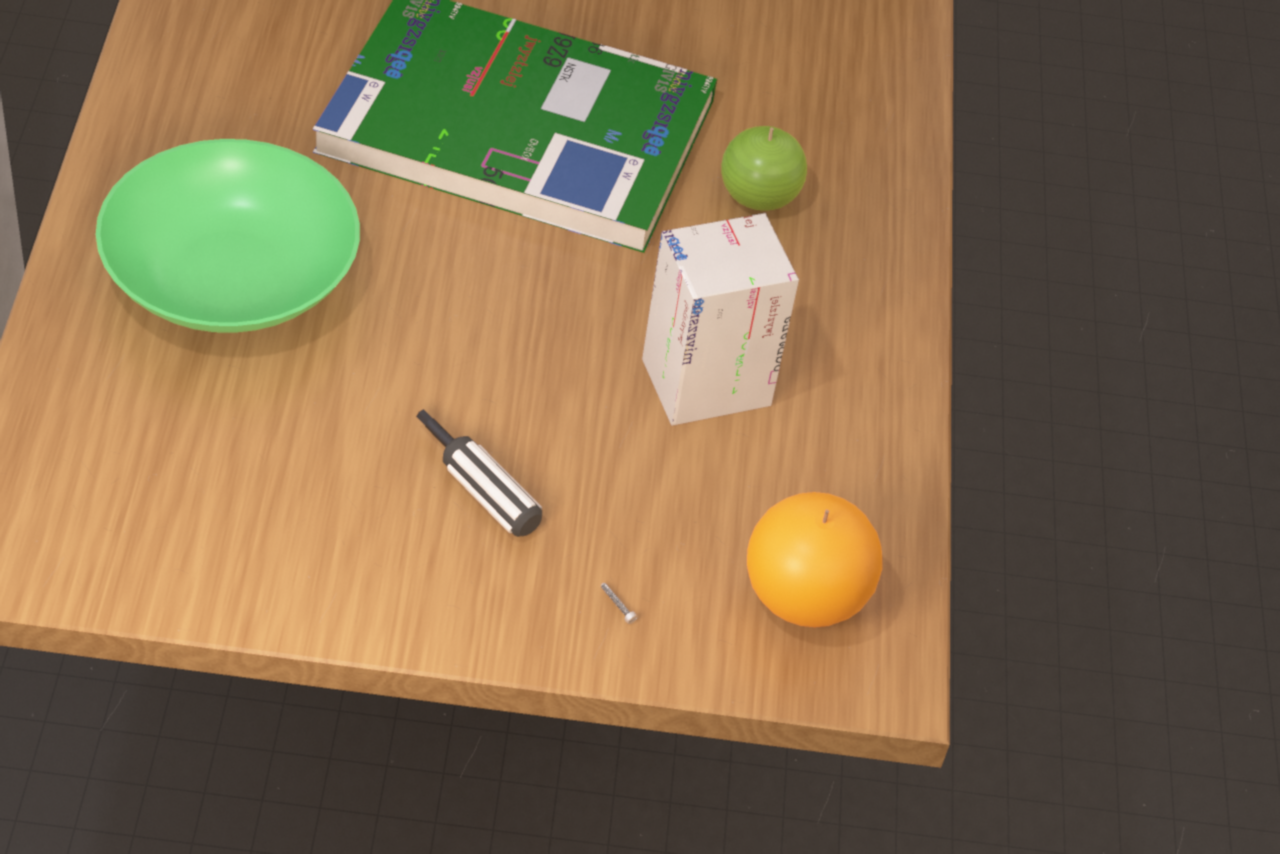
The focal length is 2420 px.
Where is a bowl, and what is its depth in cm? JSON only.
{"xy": [228, 234], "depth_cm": 165.2}
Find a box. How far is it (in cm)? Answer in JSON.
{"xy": [718, 318], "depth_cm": 151.7}
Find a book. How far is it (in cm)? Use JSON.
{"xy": [518, 118], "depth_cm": 172.7}
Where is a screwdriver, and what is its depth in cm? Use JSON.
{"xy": [486, 480], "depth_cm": 151.3}
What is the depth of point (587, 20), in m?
1.838
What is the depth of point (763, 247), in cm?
152.8
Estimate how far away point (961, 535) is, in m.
2.443
